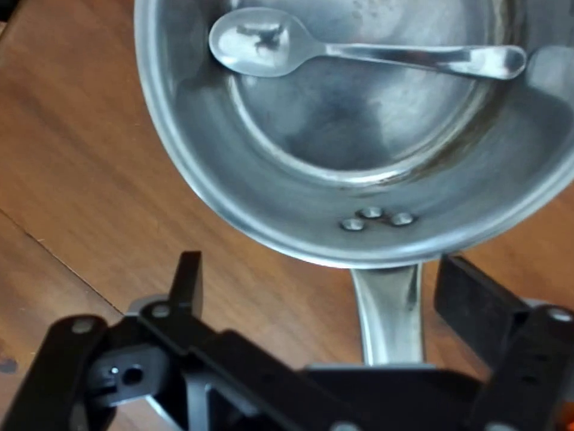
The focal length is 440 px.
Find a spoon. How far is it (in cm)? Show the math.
Location: (263, 43)
Opposite edges: (209, 34), (505, 79)
Size in pixels = √((505 - 209)² + (79 - 34)²) = 299 px
True size ≈ 13.2 cm
Distance = focal length · true size / size in pixels = 440 · 13.2 / 299 = 19.4 cm
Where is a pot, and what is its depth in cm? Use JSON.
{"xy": [370, 163], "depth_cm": 22.4}
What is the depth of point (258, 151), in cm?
22.1
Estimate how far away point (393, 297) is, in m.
0.171
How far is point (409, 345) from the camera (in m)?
0.175
